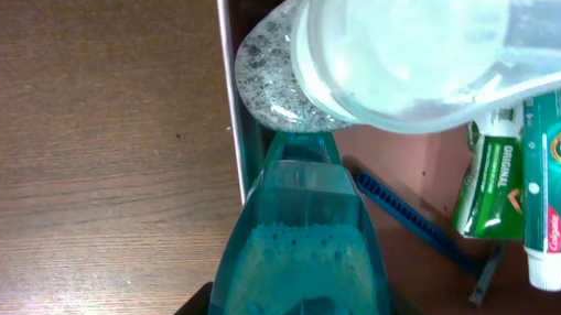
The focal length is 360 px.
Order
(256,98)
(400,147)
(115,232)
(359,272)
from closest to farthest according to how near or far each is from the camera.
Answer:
1. (359,272)
2. (256,98)
3. (400,147)
4. (115,232)

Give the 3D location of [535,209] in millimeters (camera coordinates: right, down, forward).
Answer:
(135, 28, 180)

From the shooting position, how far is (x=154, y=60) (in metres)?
0.224

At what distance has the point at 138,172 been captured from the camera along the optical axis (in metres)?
0.238

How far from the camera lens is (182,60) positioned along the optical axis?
8.78 inches

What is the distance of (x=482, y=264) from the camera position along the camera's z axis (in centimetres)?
23.0

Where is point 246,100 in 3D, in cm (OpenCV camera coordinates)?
(-1.2, -2.0, 12.6)

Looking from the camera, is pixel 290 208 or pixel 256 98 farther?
pixel 256 98

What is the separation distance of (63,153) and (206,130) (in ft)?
0.312

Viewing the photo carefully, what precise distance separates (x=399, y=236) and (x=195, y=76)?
16.6 centimetres

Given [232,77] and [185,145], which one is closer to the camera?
[232,77]

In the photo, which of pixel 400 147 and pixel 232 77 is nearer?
pixel 232 77

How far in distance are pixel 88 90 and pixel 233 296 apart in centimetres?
20.5

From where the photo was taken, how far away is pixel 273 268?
7.1cm

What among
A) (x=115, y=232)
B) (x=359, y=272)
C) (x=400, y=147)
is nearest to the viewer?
(x=359, y=272)

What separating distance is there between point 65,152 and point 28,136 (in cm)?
2.5

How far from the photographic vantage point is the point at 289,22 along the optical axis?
0.368ft

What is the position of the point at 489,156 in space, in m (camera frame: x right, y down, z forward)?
(0.118, 0.000, 0.195)

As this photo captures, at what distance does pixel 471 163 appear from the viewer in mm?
211

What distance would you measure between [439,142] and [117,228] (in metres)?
0.219

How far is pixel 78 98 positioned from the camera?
0.231 metres

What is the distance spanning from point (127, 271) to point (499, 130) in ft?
0.832

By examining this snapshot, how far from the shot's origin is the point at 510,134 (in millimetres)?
189
